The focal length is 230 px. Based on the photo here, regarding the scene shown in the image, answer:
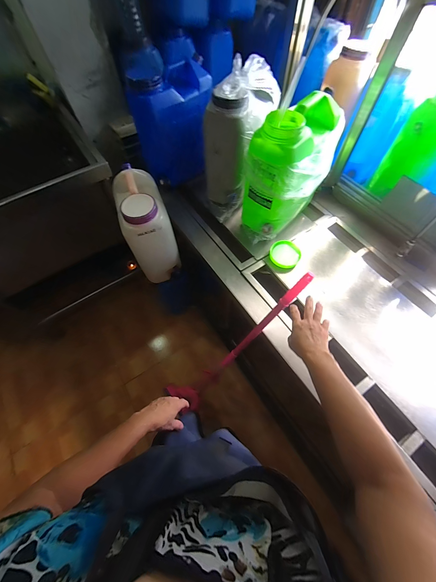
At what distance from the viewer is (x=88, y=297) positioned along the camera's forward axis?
1529mm

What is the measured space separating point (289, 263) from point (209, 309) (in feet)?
2.112

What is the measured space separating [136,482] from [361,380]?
733 millimetres

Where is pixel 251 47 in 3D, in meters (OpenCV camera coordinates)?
(0.172, -1.250, 1.193)

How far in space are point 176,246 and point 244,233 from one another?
305 mm

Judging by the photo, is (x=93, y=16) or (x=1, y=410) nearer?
(x=93, y=16)

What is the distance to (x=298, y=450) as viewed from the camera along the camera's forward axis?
118.4 cm

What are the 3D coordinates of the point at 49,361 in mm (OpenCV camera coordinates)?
(-1101, 460, 1517)

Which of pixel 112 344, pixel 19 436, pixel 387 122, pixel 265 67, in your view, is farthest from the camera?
pixel 112 344

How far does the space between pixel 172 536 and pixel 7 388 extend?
180.7cm

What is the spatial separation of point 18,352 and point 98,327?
1.685ft

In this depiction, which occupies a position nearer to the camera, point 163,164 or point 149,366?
point 163,164

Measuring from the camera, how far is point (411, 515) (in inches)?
9.04

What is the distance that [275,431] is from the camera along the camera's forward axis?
4.212 feet

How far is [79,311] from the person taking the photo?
1529mm

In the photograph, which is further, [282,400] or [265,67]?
[282,400]

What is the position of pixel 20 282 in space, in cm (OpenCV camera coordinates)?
(-109.4, -4.6, 128.3)

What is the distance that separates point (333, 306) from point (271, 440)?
0.891 metres

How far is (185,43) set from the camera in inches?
41.83

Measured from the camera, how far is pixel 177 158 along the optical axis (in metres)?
1.097

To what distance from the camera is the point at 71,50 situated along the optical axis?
0.967 m

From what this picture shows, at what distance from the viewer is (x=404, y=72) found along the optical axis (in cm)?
81.7

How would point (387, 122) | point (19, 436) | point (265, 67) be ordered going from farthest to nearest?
point (19, 436), point (387, 122), point (265, 67)
